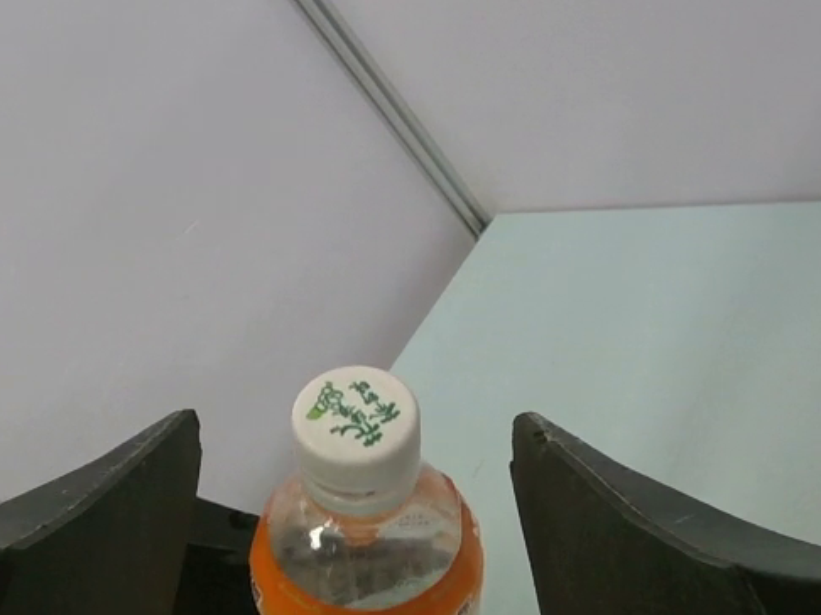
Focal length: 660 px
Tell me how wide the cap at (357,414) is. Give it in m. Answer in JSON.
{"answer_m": 0.030}
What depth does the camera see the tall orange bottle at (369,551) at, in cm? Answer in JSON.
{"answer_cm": 17.4}
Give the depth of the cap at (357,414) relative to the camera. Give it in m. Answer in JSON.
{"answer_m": 0.156}
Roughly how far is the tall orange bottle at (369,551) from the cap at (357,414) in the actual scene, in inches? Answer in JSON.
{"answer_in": 1.7}
